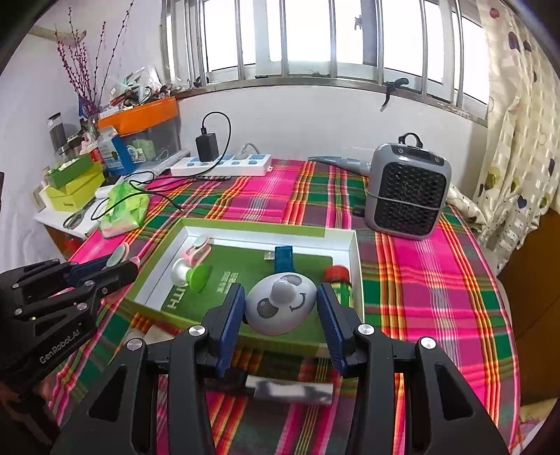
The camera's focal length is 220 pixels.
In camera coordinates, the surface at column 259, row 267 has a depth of 26 cm.
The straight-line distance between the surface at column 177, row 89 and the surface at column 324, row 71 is 47 cm.
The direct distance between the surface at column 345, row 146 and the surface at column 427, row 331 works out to 56 cm.
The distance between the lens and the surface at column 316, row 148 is 62 cm.
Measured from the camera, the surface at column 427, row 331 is 17 cm away.
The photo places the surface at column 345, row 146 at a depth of 59 cm.
